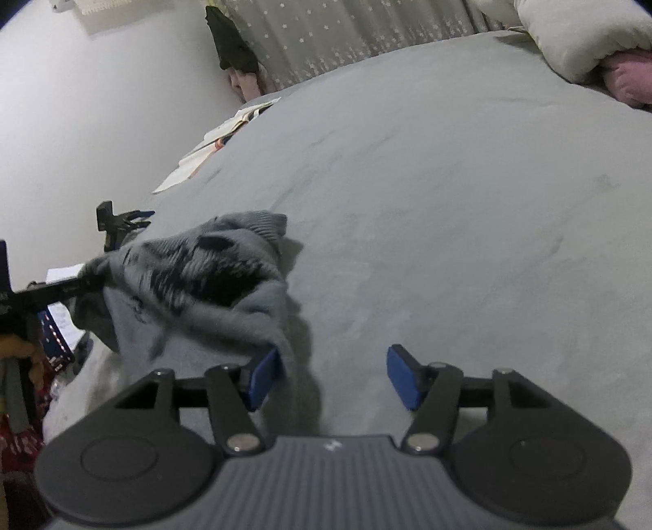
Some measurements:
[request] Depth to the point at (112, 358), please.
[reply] I'd estimate 32.8 centimetres.
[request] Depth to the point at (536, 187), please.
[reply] I'd estimate 20.5 centimetres.
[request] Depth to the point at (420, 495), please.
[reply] I'd estimate 4.0 centimetres.
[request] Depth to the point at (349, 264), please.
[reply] I'd estimate 23.9 centimetres.
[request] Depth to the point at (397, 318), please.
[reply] I'd estimate 18.9 centimetres.
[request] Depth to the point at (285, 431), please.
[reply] I'd estimate 14.5 centimetres.
